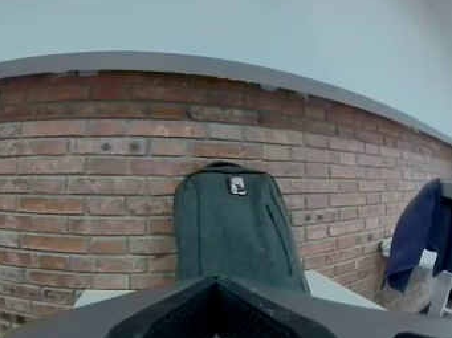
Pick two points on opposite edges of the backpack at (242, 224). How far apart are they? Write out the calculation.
Actual size ≈ 26.7 cm
Edges: (174, 217), (290, 230)
Size in the image = √((290 − 174)² + (230 − 217)²) = 117 px
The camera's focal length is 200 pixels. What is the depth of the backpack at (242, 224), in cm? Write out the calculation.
Distance from the camera = focal length × actual size ÷ size in the image = 200 × 26.7 ÷ 117 = 45.6 cm
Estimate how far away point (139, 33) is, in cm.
42.7
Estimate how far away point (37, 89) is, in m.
0.496
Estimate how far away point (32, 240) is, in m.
0.486
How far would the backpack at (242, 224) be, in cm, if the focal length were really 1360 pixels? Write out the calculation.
Distance from the camera = focal length × actual size ÷ size in the image = 1360 × 26.7 ÷ 117 = 310.4 cm
